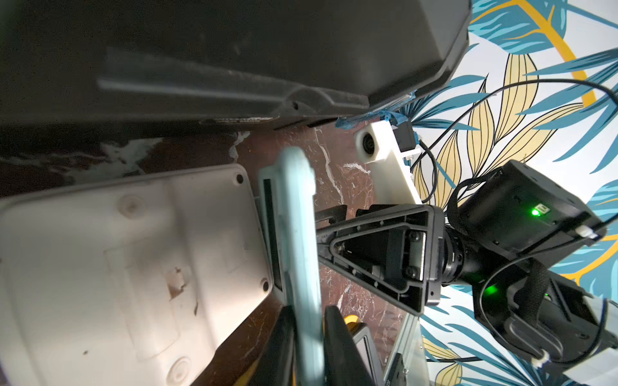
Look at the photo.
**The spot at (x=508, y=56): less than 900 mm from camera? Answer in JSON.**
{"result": true}

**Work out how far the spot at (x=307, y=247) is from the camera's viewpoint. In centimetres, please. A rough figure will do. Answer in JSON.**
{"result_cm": 8}

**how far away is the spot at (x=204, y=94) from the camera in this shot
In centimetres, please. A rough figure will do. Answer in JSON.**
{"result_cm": 6}

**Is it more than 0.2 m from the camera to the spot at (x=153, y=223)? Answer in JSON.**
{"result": false}

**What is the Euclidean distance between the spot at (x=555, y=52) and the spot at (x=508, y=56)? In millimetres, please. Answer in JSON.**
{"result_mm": 70}

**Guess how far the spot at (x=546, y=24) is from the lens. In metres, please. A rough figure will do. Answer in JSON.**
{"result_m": 0.43}

